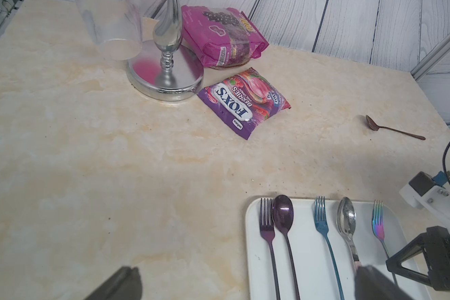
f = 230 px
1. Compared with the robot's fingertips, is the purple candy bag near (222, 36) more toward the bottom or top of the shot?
Top.
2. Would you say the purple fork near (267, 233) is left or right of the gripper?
Right.
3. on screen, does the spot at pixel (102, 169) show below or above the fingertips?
Above.
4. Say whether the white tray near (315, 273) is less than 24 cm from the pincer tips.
No.
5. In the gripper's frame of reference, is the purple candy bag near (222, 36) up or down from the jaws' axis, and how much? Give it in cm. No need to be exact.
Up 5 cm.
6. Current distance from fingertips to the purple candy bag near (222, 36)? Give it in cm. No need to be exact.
Roughly 43 cm.
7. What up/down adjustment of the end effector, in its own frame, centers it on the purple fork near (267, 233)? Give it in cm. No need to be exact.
Down 18 cm.
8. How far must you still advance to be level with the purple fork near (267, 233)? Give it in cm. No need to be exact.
Roughly 18 cm.
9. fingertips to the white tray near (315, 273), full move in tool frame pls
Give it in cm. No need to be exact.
Right 11 cm, then down 23 cm, then forward 15 cm.
